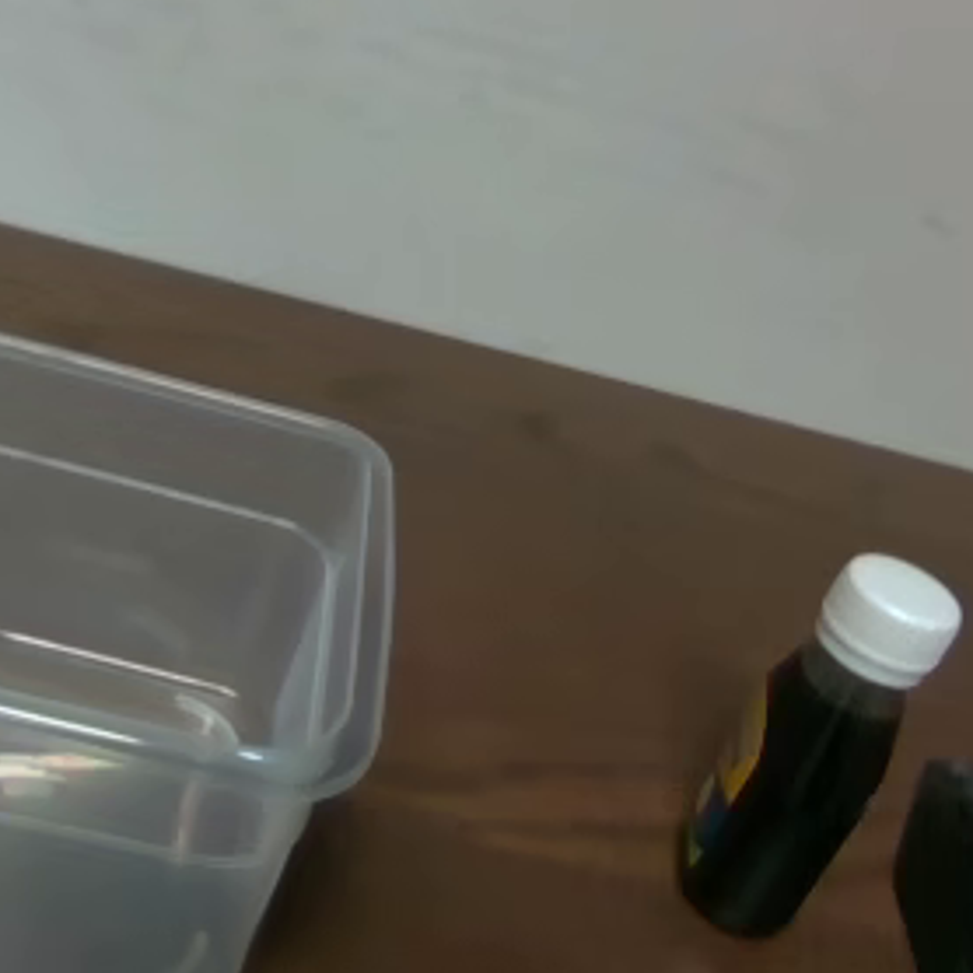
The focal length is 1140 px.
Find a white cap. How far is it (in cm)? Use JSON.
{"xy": [887, 628], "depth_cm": 27.7}
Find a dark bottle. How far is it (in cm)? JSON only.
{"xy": [792, 782], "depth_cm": 29.6}
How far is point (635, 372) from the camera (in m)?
0.63
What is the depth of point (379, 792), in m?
0.33
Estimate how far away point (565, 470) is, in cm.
52.9
